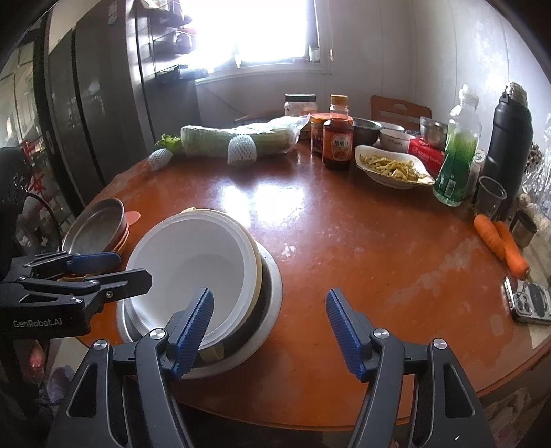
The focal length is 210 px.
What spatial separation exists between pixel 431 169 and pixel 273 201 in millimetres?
363

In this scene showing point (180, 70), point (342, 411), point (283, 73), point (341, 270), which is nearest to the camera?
point (342, 411)

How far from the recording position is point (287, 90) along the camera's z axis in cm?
116.2

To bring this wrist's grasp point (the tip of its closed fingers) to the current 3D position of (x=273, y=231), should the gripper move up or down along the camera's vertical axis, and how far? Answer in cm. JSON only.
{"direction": "up", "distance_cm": 4.2}

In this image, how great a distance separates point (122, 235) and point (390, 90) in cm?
160.6

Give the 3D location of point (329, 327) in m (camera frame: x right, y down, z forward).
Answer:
(0.051, 0.080, 0.172)

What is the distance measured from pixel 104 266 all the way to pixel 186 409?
15.0cm

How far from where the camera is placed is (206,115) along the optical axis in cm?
130.4

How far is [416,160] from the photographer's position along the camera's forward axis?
376mm

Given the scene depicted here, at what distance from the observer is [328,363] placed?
14.7 centimetres

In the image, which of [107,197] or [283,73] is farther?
[283,73]

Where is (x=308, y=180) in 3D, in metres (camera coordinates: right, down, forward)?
(0.067, -0.101, 0.375)

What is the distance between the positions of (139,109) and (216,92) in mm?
658

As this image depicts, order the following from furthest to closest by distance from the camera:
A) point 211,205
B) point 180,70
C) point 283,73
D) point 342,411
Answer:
point 283,73 > point 180,70 > point 211,205 > point 342,411

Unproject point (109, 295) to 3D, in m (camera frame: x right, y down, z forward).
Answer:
(-0.104, 0.038, 0.103)

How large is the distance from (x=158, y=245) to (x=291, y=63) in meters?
1.430

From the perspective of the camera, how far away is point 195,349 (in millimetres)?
80

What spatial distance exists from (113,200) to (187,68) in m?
1.028

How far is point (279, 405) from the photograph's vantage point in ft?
0.404

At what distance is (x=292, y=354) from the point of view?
15.6 cm

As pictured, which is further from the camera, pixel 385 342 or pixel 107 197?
pixel 107 197

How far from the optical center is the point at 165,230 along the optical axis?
16.3cm

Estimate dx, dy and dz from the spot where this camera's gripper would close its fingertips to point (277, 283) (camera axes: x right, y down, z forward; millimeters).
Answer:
(3, -1, 29)

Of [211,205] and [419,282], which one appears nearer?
[419,282]

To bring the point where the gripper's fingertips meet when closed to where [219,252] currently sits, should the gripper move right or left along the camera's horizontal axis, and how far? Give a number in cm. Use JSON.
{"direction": "left", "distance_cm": 4.5}

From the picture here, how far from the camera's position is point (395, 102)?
0.922 meters

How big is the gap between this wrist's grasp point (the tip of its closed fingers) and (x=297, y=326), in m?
0.067
